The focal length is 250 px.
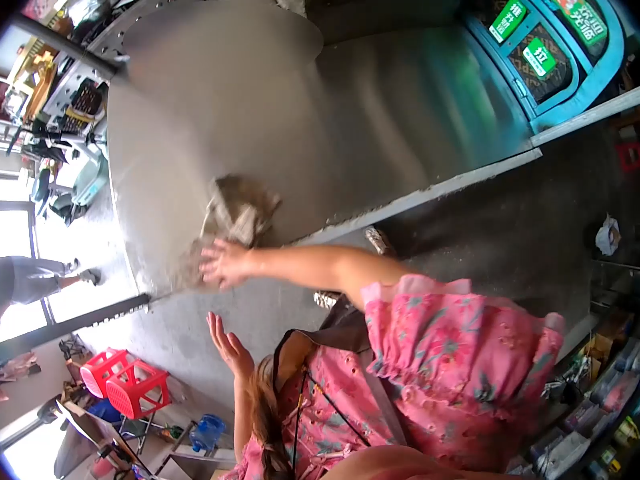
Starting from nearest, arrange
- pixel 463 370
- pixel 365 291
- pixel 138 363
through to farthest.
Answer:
pixel 463 370, pixel 365 291, pixel 138 363

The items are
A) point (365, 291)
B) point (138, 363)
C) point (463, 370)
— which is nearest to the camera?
point (463, 370)

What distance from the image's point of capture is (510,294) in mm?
1125

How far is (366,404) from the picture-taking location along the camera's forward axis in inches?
6.98

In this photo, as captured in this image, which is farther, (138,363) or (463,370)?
(138,363)

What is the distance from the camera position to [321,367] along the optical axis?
0.833ft

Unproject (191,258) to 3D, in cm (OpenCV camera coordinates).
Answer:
(-30.4, 4.2, 53.3)

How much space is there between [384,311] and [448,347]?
0.067m

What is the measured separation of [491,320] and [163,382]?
2035 mm

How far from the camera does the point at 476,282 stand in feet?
4.099

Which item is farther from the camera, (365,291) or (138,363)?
(138,363)

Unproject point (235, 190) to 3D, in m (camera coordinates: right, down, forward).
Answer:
(-0.181, -0.107, 0.505)

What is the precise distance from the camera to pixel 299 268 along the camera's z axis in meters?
0.393

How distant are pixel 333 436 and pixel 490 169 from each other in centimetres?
61.4

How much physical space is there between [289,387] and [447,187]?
495 millimetres

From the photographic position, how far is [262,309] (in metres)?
1.333

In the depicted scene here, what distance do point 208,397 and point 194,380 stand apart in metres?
0.189

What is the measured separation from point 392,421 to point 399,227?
119.2cm

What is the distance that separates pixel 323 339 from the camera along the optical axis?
269mm

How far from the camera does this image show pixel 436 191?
49.9 centimetres

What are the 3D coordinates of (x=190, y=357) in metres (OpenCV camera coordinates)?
(-0.884, 0.793, 1.388)

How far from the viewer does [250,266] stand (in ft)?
1.466
